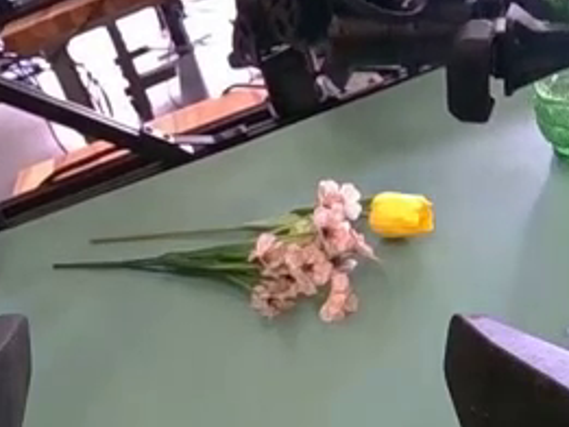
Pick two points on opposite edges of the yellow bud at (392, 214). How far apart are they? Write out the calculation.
Physical size ≈ 4.5 cm
Opposite edges: (369, 214), (432, 214)
Apparent size = 432 − 369 = 63 px
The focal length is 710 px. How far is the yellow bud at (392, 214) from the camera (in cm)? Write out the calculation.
Distance = focal length × physical size ÷ apparent size = 710 × 4.5 ÷ 63 = 50.7 cm
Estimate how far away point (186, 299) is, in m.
0.573
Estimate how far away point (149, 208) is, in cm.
71.0
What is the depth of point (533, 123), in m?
0.603
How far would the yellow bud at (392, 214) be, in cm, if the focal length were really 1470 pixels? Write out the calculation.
Distance = focal length × physical size ÷ apparent size = 1470 × 4.5 ÷ 63 = 105.0 cm
